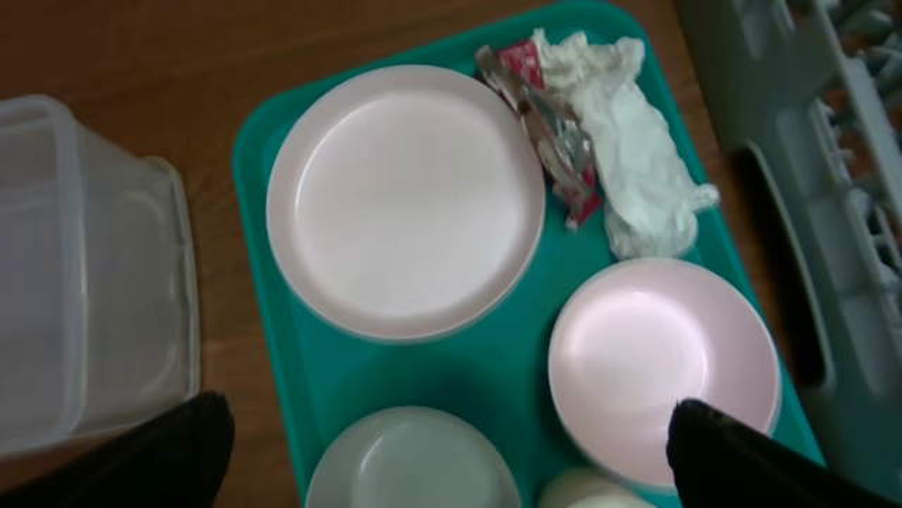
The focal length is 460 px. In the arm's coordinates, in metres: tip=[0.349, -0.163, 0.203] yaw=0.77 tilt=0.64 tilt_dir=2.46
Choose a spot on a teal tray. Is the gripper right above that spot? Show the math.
Teal tray: pixel (474, 374)
Spot straight below the gripper: (478, 364)
Gap right in the image ≈ -0.003 m
Gap up in the image ≈ -0.006 m
Image right, in the arm's axes = (cos(yaw), sin(yaw)) = (cos(0.77), sin(0.77)) = (0.718, 0.696)
Image up, in the arm's axes = (-sin(yaw), cos(yaw)) = (-0.696, 0.718)
Move = gap right × image right + gap up × image up = -0.003 × (0.718, 0.696) + (-0.006) × (-0.696, 0.718) = (0.002, -0.006) m
Target = tip + move = (0.349, -0.163) + (0.002, -0.006) = (0.351, -0.169) m
Length of the move = √(0.002² + (-0.006)²) = 0.006 m
Lined up (within 0.02 m)? 0.006 < 0.02, so yes
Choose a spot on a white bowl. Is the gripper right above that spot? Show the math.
White bowl: pixel (409, 459)
Spot straight below the gripper: (478, 364)
Gap right in the image ≈ -0.044 m
Gap up in the image ≈ -0.059 m
Image right, in the arm's axes = (cos(yaw), sin(yaw)) = (cos(0.77), sin(0.77)) = (0.718, 0.696)
Image up, in the arm's axes = (-sin(yaw), cos(yaw)) = (-0.696, 0.718)
Move = gap right × image right + gap up × image up = -0.044 × (0.718, 0.696) + (-0.059) × (-0.696, 0.718) = (0.009, -0.073) m
Target = tip + move = (0.349, -0.163) + (0.009, -0.073) = (0.358, -0.236) m
Length of the move = √(0.009² + (-0.073)²) = 0.074 m
Lined up (within 0.02 m)? 0.074 ≥ 0.02, so no
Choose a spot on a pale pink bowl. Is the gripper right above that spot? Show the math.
Pale pink bowl: pixel (663, 340)
Spot straight below the gripper: (478, 364)
Gap right in the image ≈ 0.116 m
Gap up in the image ≈ 0.016 m
Image right, in the arm's axes = (cos(yaw), sin(yaw)) = (cos(0.77), sin(0.77)) = (0.718, 0.696)
Image up, in the arm's axes = (-sin(yaw), cos(yaw)) = (-0.696, 0.718)
Move = gap right × image right + gap up × image up = 0.116 × (0.718, 0.696) + 0.016 × (-0.696, 0.718) = (0.072, 0.092) m
Target = tip + move = (0.349, -0.163) + (0.072, 0.092) = (0.421, -0.071) m
Length of the move = √(0.072² + 0.092²) = 0.117 m
Lined up (within 0.02 m)? 0.117 ≥ 0.02, so no
